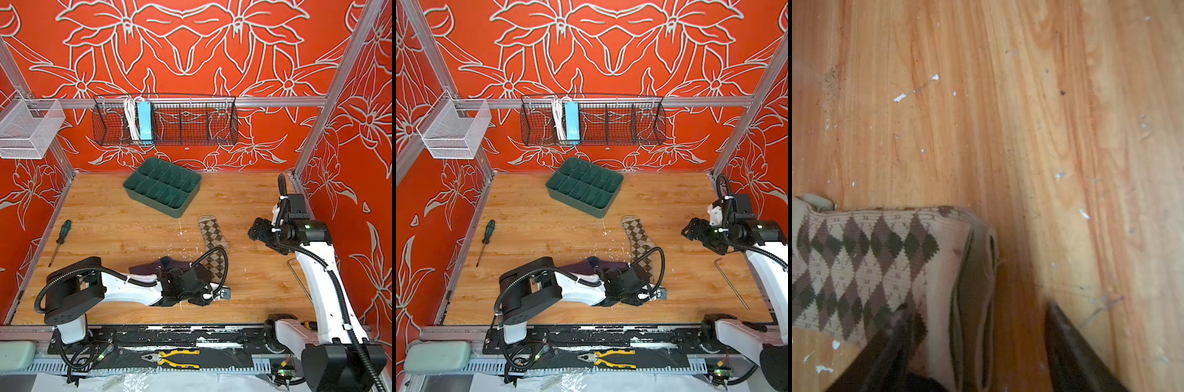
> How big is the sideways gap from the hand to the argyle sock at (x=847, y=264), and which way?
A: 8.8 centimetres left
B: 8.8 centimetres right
A
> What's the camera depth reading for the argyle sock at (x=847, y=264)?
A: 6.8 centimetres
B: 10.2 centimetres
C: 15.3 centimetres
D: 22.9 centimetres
C
